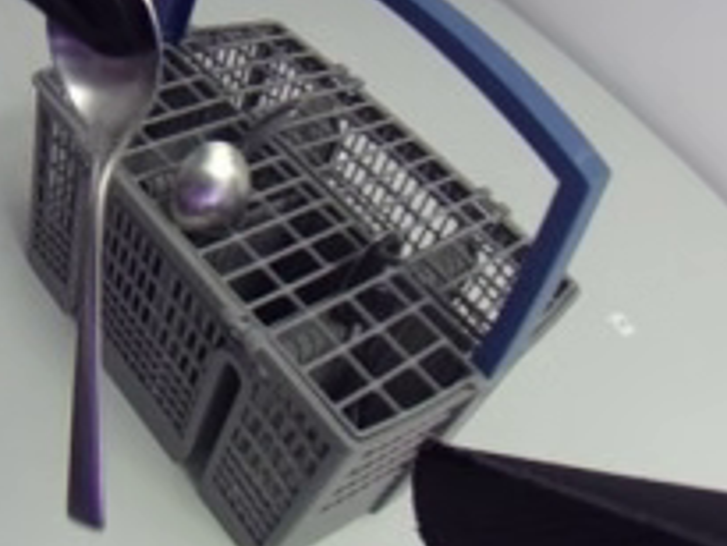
### What's the front-to-back distance from the spot at 523,540 to the spot at 594,26, relative to the camera?
0.715 meters

### Distance from camera to the spot at 271,129: does it exceed 0.2 meters? Write 1 for yes and 0 for no.
1

### How far does the basket at pixel 331,313 lie from the point of view of this shot?
0.296 meters

